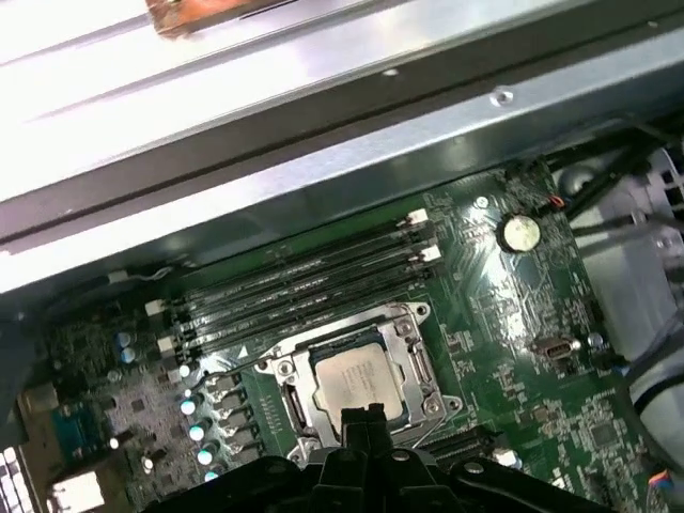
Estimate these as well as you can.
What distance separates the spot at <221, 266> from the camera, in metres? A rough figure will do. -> 0.24 metres.
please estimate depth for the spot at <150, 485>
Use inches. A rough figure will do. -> 9 inches.
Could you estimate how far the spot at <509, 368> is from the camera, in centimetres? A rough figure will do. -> 24 centimetres.
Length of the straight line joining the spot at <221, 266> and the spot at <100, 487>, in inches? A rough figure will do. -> 5 inches.
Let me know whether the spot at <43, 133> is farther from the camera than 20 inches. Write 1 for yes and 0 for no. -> 0
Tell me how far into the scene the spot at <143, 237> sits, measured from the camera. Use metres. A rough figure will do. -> 0.09 metres.
